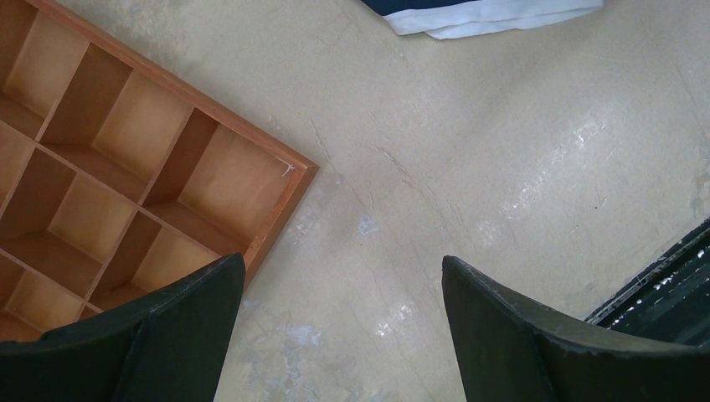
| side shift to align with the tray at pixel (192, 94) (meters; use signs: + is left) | 0.107 |
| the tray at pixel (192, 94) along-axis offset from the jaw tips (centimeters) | 13.9 |
